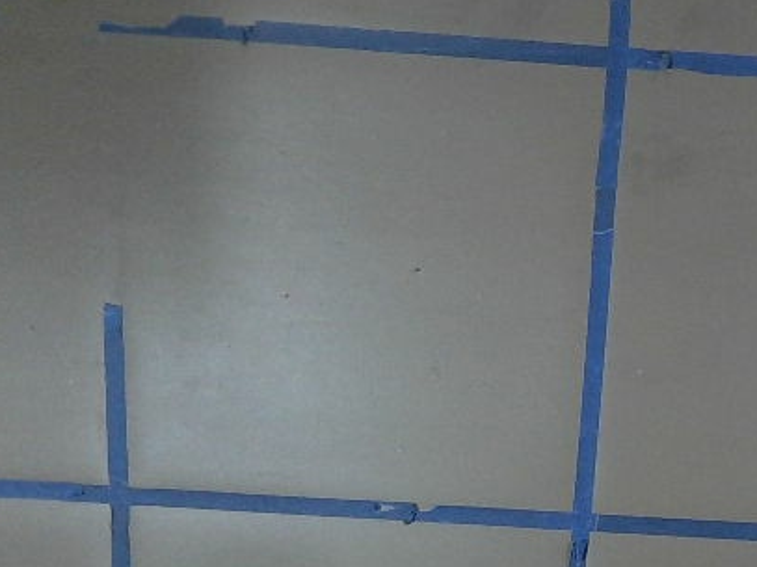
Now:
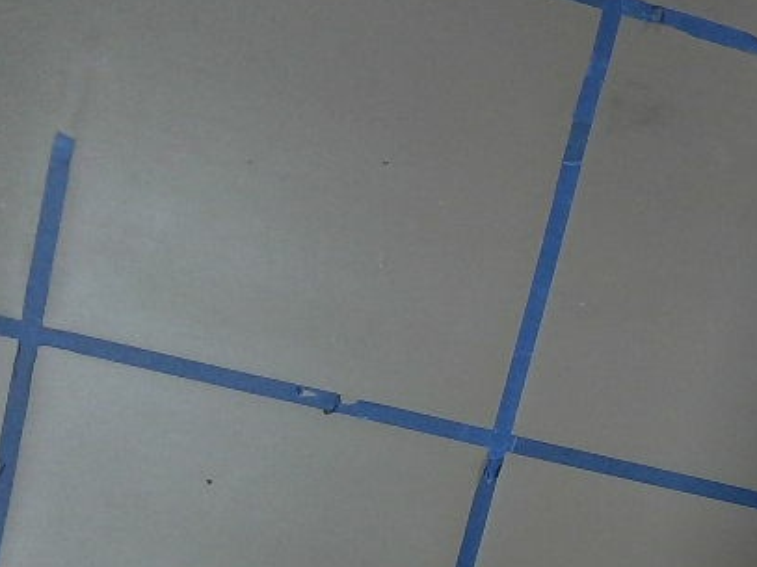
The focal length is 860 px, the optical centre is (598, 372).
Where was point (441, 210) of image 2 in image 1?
[481, 306]
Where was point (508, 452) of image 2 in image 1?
[592, 532]
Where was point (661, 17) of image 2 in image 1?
[669, 62]
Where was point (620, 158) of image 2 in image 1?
[652, 217]
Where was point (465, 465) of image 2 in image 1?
[552, 552]
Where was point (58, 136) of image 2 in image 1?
[106, 307]
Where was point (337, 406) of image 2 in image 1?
[416, 515]
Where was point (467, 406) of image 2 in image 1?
[543, 493]
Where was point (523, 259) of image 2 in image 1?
[572, 338]
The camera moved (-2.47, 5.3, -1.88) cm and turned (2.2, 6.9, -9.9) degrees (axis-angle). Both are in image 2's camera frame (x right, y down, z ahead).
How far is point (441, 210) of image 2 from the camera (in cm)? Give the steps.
In image 1: (481, 306)
Lens distortion: small
Corrected for the turn = (481, 306) rotated by (-2.2, -6.9, 9.9) degrees = (385, 309)
Disparity in y = 309 - 210 = 99 px
Pixels from centre = 309 - 372 = -63 px
Depth = (focal length · move down - pixels from centre · move ahead) / disparity = (860 · 5.3 - (-63) · (-1.88)) / 99 = (4558 - 118.44) / 99 = 4439.56 / 99 = 44.8 cm
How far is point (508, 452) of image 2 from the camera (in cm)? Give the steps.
In image 1: (592, 532)
Lens distortion: small
Corrected for the turn = (592, 532) rotated by (-2.2, -6.9, 9.9) degrees = (457, 556)
Disparity in y = 556 - 452 = 104 px
Pixels from centre = 556 - 372 = 184 px
Depth = (focal length · move down - pixels from centre · move ahead) / disparity = (860 · 5.3 - 184 · (-1.88)) / 104 = (4558 - (-345.92)) / 104 = 4903.92 / 104 = 47.2 cm
